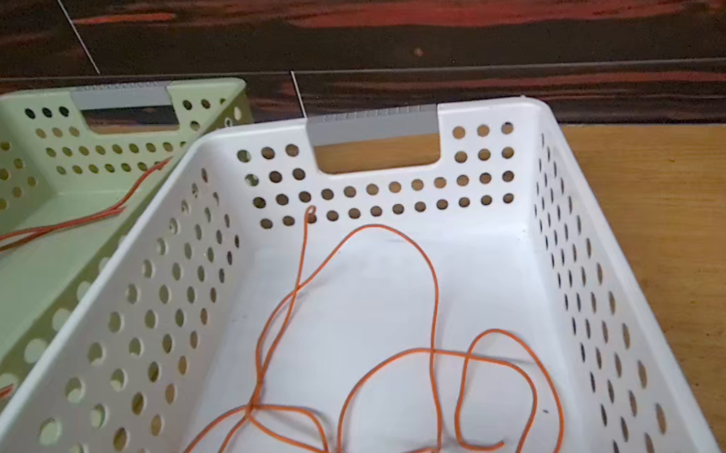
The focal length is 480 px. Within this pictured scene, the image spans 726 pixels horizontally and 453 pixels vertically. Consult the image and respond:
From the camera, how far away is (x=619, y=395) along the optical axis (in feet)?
0.535

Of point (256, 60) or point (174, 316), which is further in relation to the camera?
point (256, 60)

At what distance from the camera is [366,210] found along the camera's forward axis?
316mm

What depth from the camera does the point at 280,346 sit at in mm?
272

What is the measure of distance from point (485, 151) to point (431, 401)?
144 millimetres

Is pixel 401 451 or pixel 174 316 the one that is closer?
pixel 401 451

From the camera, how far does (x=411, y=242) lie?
0.308 m

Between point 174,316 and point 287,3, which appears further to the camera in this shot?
point 287,3

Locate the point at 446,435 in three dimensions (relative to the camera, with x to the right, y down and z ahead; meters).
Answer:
(0.039, 0.089, 0.213)

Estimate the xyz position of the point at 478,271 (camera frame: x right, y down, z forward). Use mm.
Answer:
(73, 26, 284)

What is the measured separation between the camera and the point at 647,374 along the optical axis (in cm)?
13.8

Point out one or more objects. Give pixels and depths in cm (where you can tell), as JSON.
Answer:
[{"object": "white perforated plastic basket", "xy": [582, 273], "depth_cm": 19.9}, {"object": "thin orange cable", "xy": [436, 331]}]

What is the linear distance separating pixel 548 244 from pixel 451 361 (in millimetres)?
82

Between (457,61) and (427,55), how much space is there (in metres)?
0.029

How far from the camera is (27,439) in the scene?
0.557ft

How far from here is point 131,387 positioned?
215 mm

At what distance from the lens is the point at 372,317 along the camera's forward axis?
0.894 feet

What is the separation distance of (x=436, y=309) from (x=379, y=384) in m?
0.053
